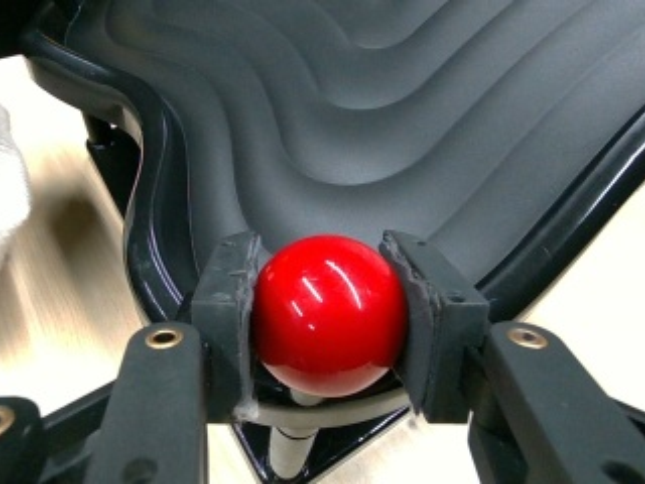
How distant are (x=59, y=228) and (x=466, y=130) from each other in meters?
0.25

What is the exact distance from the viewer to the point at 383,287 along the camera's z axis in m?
0.07

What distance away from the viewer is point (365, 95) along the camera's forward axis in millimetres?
152

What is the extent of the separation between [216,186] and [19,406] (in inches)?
4.30

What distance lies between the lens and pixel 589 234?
0.11m

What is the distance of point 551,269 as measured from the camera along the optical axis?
0.356 feet

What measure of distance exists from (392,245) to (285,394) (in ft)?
0.13

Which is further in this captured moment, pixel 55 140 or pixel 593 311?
pixel 55 140

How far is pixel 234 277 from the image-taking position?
0.237ft

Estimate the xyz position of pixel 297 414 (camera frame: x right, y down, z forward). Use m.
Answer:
(-0.006, 0.037, 0.094)

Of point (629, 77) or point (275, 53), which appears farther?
point (275, 53)

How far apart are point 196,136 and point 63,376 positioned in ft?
0.46

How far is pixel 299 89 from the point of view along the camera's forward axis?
6.38 inches

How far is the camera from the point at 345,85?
157 millimetres

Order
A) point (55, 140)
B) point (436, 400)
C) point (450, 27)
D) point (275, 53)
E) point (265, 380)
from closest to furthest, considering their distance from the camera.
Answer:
point (436, 400), point (265, 380), point (450, 27), point (275, 53), point (55, 140)

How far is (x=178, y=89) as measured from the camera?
181mm

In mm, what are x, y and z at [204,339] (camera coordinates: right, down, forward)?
(-18, 15, 66)

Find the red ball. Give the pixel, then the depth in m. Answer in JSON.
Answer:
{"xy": [329, 311], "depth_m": 0.069}
